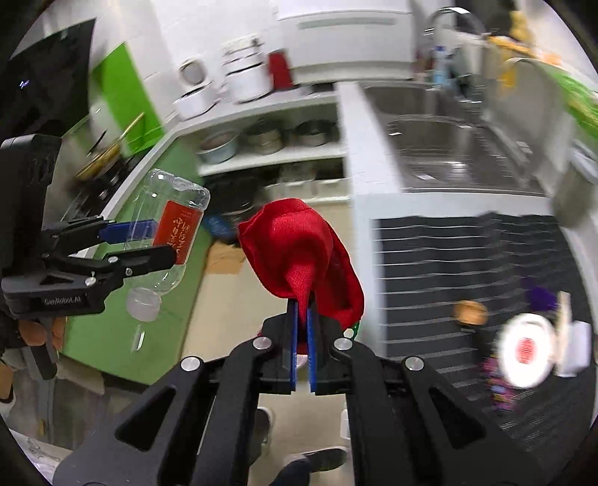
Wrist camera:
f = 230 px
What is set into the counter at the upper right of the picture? It is a metal kitchen sink.
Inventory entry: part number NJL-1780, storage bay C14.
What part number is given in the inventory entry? The part number is NJL-1780.
Estimate the distance between the camera and the point near [303, 258]. Report lengths in centimetres. 11.3
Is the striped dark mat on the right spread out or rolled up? Spread out
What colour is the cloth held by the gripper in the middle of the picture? The cloth is red.
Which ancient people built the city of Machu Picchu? The Inca built Machu Picchu.
